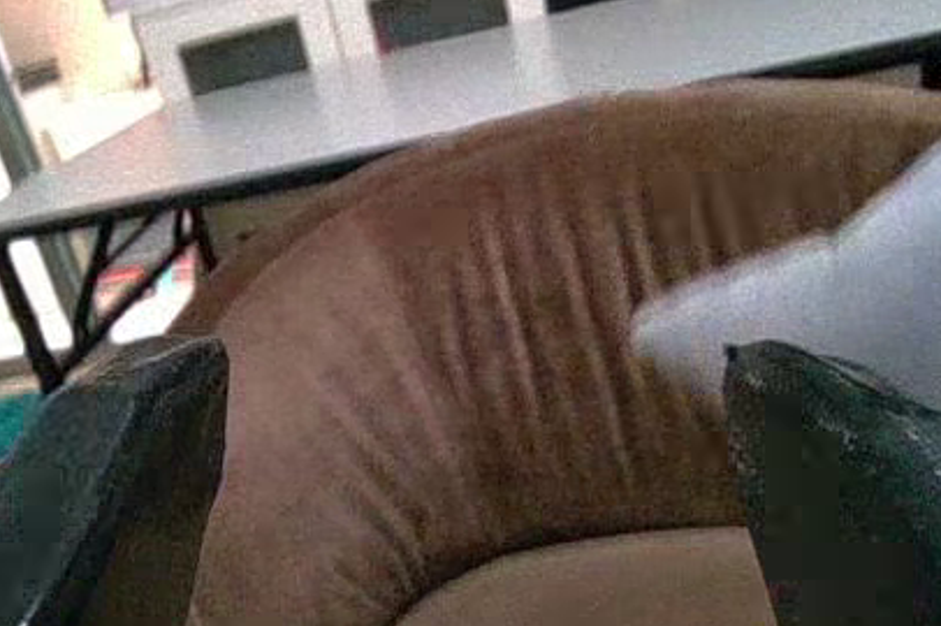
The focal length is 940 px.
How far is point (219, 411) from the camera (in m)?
0.102
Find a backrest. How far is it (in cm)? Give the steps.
Location: (443, 404)
Endpoints: (455, 141), (625, 532)
Span in pixels = sqrt((625 - 455)^2 + (532 - 141)^2) = 426 px
Physical span ≈ 37.4 cm
Depth = focal length * physical span / span in pixels = 940 * 37.4 / 426 = 82.5 cm
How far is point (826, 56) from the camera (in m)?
0.853
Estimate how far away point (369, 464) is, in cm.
76.8
